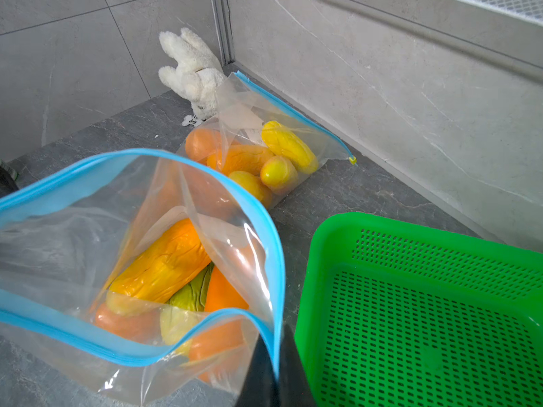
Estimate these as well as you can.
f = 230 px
**Question:** Checking: how far is the empty green basket seen at column 318, row 247 from my camera right now? Answer in centimeters. Number only.
**Answer:** 29.3

**Question:** I'm trying to figure out if the spot at pixel column 340, row 15 or the spot at pixel column 67, row 61 is closer to the camera. Which?
**Answer:** spot at pixel column 340, row 15

**Question:** what depth is the spot at pixel column 62, row 15 at
Answer in centimeters. Number only.
**Answer:** 51.0

**Question:** Which one's further back, the spot at pixel column 393, row 77 or the spot at pixel column 460, row 339?
**Answer:** spot at pixel column 393, row 77

